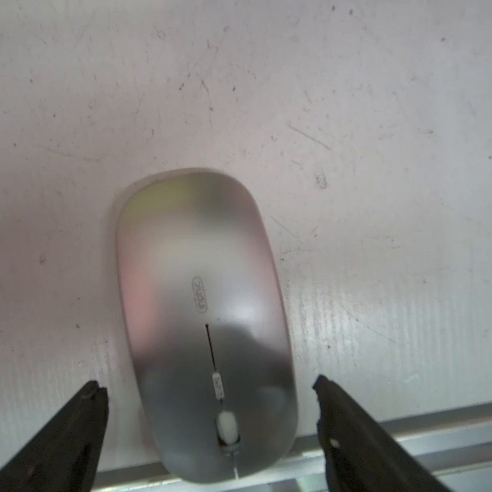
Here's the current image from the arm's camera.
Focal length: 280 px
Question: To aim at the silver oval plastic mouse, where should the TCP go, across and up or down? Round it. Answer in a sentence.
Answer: To face the silver oval plastic mouse head-on, the hand should translate 0cm left and 3cm up.

